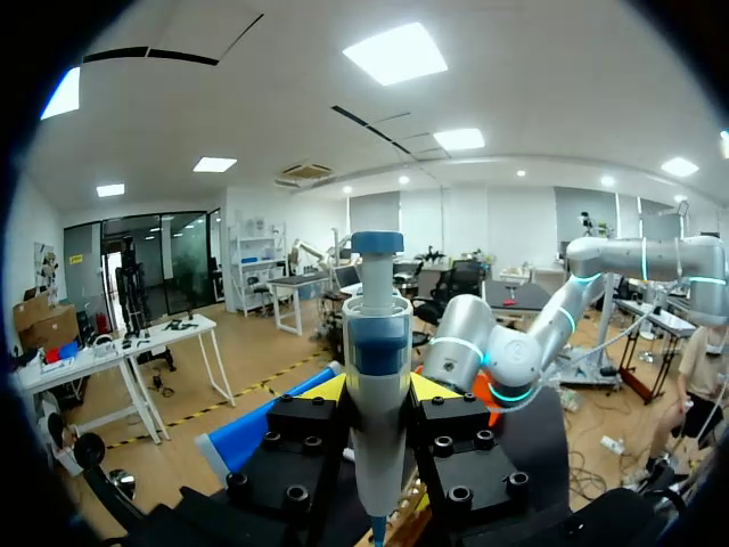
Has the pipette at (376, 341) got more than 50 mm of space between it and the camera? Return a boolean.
true

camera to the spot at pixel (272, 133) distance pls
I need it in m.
The spot at pixel (272, 133) appears at a camera distance of 2.250 m.

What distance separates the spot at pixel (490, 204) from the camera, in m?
The camera sees the spot at pixel (490, 204) at a depth of 4.663 m.

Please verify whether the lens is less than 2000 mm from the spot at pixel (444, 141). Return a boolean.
false

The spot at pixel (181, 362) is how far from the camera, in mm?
The camera is separated from the spot at pixel (181, 362) by 2155 mm.

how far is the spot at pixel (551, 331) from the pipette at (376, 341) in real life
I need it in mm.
The pipette at (376, 341) and the spot at pixel (551, 331) are 502 mm apart.

